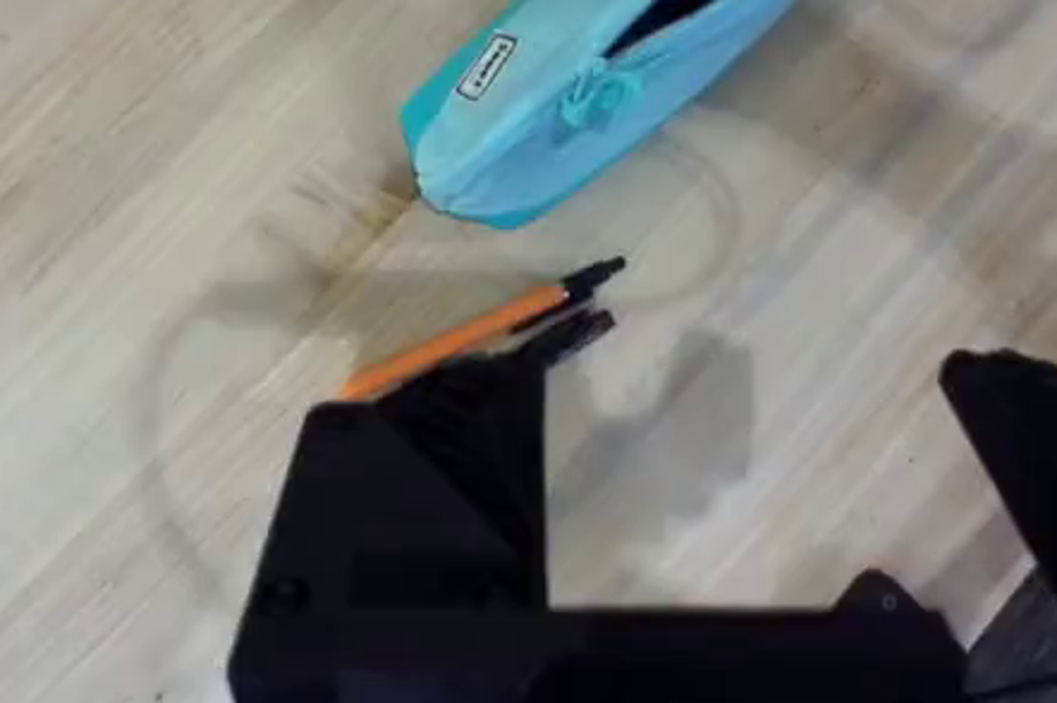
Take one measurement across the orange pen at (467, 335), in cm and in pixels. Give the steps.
Physical span ≈ 14.5 cm
Edges: (341, 392), (622, 266)
Apparent span = sqrt((622 - 341)^2 + (392 - 266)^2) = 308 px
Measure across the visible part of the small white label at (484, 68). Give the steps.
Physical span ≈ 3.2 cm
Edges: (465, 97), (507, 37)
Apparent span = sqrt((507 - 465)^2 + (97 - 37)^2) = 73 px
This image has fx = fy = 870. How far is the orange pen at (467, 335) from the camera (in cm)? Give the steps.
Depth = focal length * physical span / apparent span = 870 * 14.5 / 308 = 41.0 cm
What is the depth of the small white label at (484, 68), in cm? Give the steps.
Depth = focal length * physical span / apparent span = 870 * 3.2 / 73 = 38.1 cm
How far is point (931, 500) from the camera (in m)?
0.446
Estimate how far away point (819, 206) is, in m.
0.445
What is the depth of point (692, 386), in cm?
42.9
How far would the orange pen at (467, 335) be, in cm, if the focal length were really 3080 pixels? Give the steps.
Depth = focal length * physical span / apparent span = 3080 * 14.5 / 308 = 145.0 cm
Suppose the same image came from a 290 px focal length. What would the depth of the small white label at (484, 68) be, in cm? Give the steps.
Depth = focal length * physical span / apparent span = 290 * 3.2 / 73 = 12.7 cm
